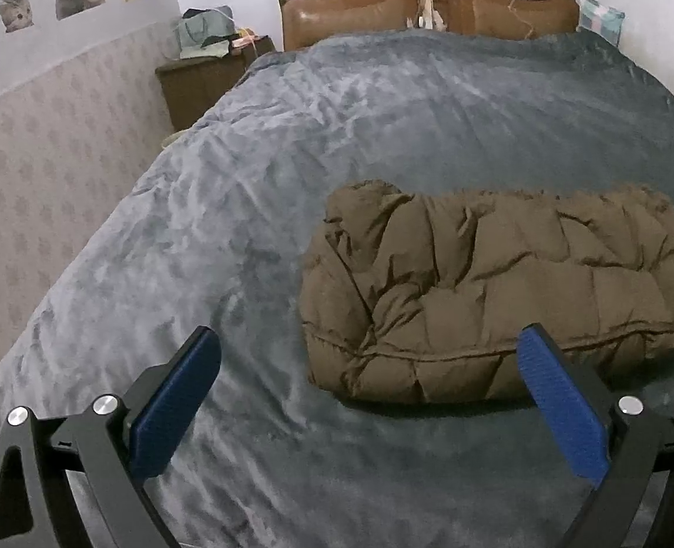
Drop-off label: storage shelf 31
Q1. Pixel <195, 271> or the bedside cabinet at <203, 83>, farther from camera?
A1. The bedside cabinet at <203, 83>, by depth.

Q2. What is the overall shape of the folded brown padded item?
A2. Roughly a long rectangle

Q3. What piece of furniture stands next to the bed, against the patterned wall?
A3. A small brown bedside cabinet

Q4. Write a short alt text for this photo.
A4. A folded brown padded item lies on a bed with a grey plush cover, seen between two gripper fingers.

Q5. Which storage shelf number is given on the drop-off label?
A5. The label gives storage shelf 31.

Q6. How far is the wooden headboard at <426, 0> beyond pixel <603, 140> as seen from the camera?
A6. 795 mm.

